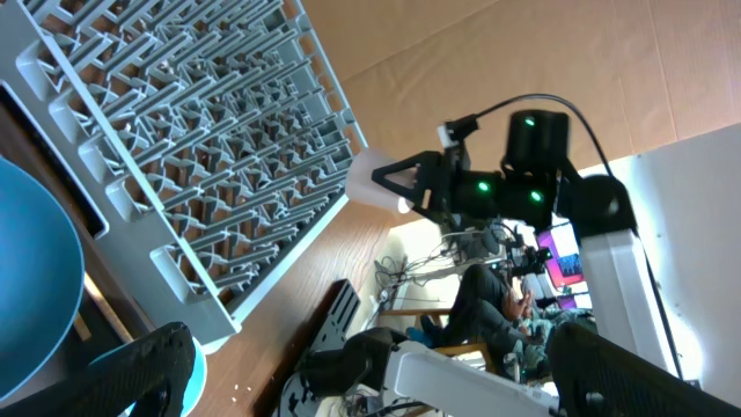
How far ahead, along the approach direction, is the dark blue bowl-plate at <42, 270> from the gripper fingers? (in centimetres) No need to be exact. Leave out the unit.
19
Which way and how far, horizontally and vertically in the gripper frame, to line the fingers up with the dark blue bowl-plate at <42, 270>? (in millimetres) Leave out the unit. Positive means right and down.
[-277, 111]
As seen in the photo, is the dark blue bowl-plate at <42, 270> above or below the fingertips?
above
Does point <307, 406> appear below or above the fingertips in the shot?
below
